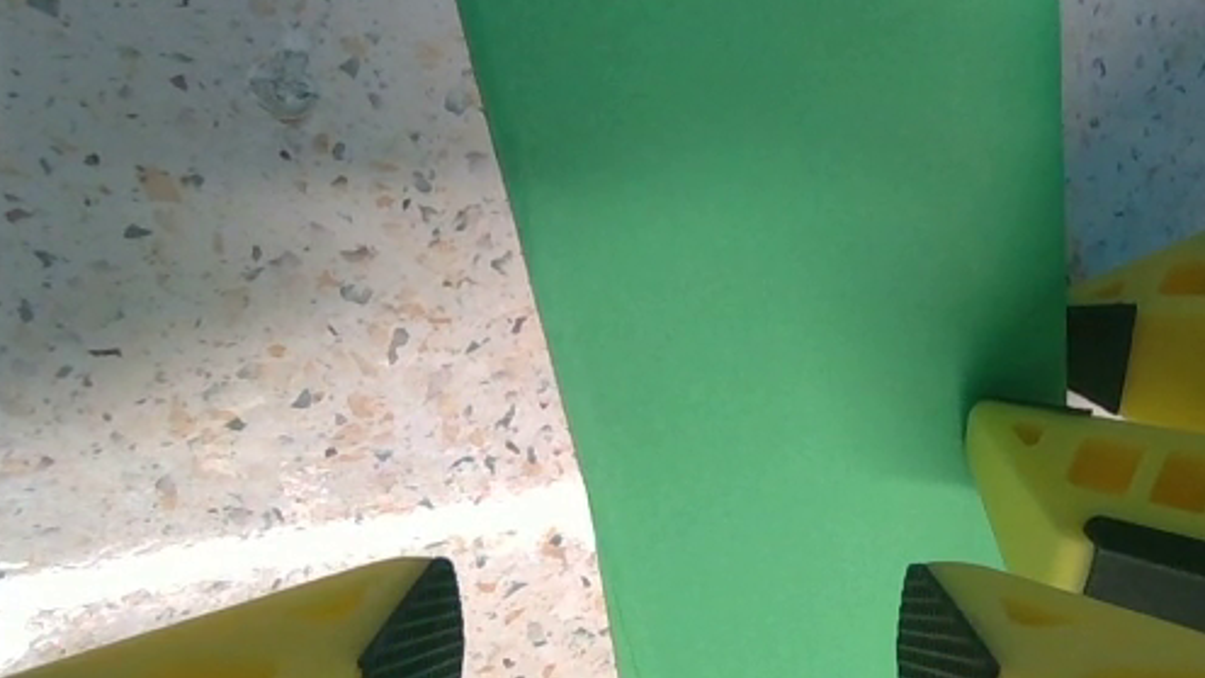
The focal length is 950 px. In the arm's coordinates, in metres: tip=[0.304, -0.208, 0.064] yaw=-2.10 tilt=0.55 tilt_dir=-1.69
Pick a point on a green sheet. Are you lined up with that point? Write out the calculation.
Green sheet: at (771, 76)
Where the gripper would land: (500, 412)
Error right in the picture: about 0.046 m
Error up in the picture: about 0.046 m
Picture right, in the arm's axes = (cos(yaw), sin(yaw)) = (cos(-2.10), sin(-2.10)) = (-0.505, -0.863)
Picture up, in the arm's axes = (-sin(yaw), cos(yaw)) = (0.863, -0.505)
Move = error right * picture right + error up * picture up = 0.046 * (-0.505, -0.863) + 0.046 * (0.863, -0.505) = (0.016, -0.063) m
Goal = tip + move = (0.304, -0.208) + (0.016, -0.063) = (0.320, -0.271) m
Distance to move = sqrt(0.016^2 + (-0.063)^2) = 0.065 m
Lined up (within 0.02 m)? 0.065 >= 0.02, so no
